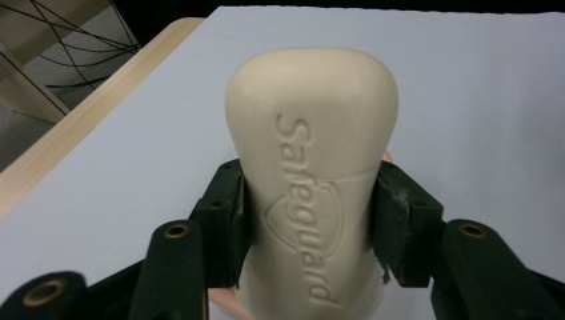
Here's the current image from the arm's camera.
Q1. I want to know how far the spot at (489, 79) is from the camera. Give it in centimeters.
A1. 25 centimeters

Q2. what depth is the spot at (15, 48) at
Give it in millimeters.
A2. 1265 millimeters

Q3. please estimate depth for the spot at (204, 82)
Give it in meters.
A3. 0.32 meters

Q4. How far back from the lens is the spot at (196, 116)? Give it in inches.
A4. 11 inches

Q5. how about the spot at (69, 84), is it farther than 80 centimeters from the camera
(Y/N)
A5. Y

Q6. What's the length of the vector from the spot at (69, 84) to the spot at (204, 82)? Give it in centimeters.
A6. 180 centimeters

